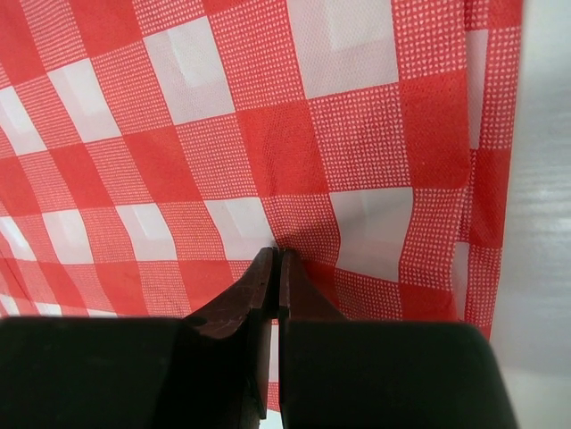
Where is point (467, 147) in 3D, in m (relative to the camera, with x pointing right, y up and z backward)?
(0.050, 0.019, -0.100)

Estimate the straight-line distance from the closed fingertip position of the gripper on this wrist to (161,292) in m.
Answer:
0.078

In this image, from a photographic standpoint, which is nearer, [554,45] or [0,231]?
[554,45]

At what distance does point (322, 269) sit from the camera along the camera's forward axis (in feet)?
0.454

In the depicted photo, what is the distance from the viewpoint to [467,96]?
95mm

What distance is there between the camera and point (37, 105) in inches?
6.28

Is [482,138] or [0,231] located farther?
[0,231]

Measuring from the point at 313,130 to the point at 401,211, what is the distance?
0.039 metres

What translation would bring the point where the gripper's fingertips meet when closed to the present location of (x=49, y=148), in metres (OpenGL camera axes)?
(-0.114, 0.050, -0.021)

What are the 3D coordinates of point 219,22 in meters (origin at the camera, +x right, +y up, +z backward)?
(-0.024, 0.060, -0.111)

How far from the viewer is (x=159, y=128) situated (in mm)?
139

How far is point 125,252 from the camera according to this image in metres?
0.185

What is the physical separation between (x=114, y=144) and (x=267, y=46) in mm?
86

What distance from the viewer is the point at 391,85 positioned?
10.1 cm

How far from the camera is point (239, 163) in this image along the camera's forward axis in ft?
0.434

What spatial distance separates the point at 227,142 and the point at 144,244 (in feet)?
0.265

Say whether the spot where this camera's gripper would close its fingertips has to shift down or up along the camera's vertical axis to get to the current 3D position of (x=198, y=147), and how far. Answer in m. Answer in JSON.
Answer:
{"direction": "up", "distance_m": 0.044}

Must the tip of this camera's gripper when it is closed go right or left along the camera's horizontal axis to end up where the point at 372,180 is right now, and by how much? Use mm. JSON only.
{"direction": "right", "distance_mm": 32}

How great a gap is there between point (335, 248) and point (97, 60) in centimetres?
11.8

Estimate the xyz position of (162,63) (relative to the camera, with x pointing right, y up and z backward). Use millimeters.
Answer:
(-47, 53, -126)

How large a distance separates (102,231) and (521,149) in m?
0.189

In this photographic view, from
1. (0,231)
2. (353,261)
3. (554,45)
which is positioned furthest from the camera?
(0,231)

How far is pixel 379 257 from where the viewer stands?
0.413 feet

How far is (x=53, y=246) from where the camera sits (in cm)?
20.8

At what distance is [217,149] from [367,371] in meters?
0.115

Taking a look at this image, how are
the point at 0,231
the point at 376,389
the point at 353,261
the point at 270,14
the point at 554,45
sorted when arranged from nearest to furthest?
the point at 376,389, the point at 554,45, the point at 270,14, the point at 353,261, the point at 0,231

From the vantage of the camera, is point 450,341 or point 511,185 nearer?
point 450,341
